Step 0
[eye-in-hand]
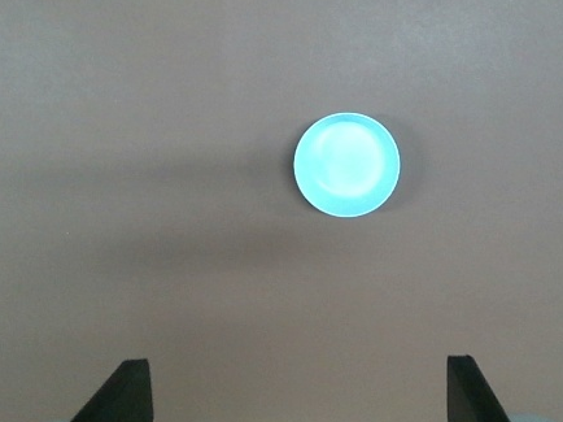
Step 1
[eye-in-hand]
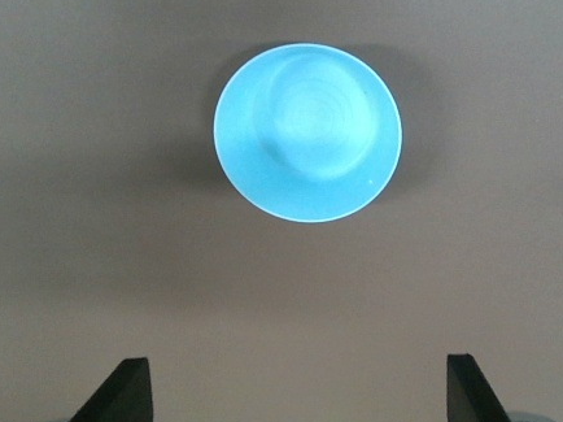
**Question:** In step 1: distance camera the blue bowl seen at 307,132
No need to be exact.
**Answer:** I'd say 0.36 m.

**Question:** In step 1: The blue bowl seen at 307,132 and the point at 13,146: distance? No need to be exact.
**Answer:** 0.23 m or so.

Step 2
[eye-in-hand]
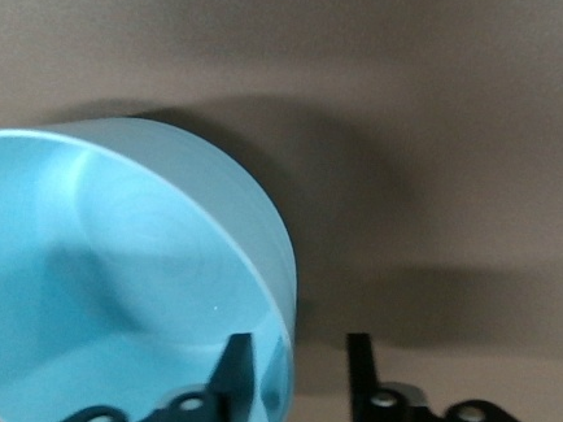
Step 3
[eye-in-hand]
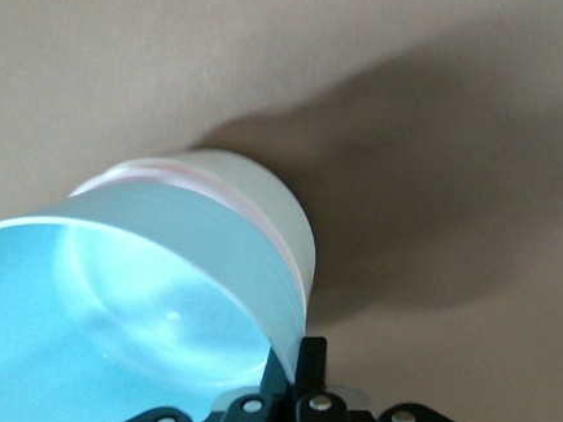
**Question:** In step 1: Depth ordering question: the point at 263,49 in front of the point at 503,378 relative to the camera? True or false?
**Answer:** True.

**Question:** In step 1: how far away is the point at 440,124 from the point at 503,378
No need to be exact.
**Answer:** Around 0.25 m, point to point.

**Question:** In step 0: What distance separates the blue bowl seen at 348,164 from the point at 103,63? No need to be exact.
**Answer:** Just about 0.32 m.

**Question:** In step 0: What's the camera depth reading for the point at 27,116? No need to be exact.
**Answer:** It's 0.64 m away.

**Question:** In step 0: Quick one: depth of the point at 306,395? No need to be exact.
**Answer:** Somewhere near 0.69 m.

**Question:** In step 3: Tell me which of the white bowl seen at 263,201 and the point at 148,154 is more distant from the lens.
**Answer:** That would be the point at 148,154.

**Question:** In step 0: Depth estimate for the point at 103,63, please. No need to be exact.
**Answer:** Close to 0.61 m.

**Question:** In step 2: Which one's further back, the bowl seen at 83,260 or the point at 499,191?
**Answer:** Farther: the bowl seen at 83,260

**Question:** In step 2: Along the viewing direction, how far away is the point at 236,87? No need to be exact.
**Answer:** Around 0.15 m.

